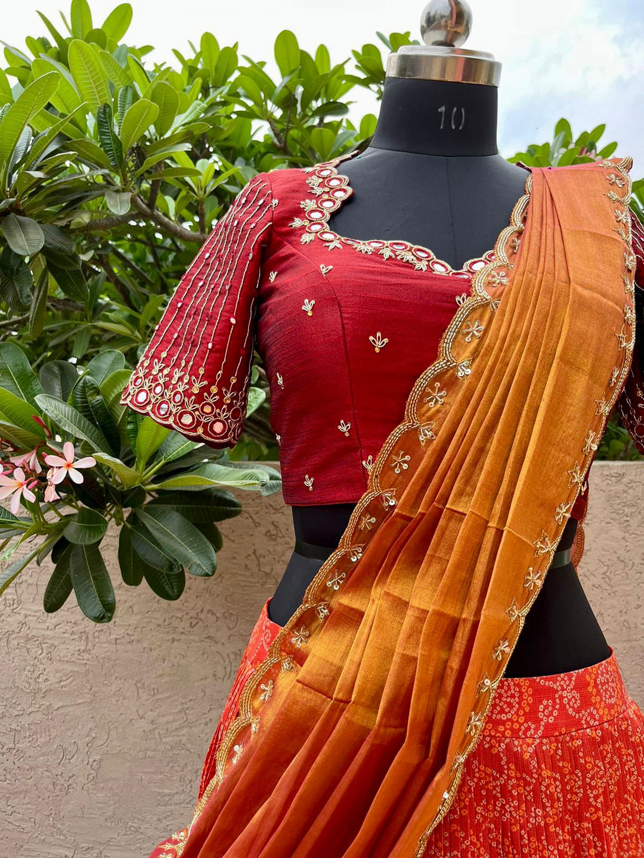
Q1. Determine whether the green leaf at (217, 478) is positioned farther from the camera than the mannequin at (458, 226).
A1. Yep.

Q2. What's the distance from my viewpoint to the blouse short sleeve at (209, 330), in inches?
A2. Approx. 43.2 inches.

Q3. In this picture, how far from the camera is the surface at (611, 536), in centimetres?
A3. Approx. 179.4 centimetres.

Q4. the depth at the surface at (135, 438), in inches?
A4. Approx. 56.2 inches.

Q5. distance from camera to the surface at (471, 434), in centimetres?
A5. Approx. 99.8 centimetres.

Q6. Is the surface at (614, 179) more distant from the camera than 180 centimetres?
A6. Nope.

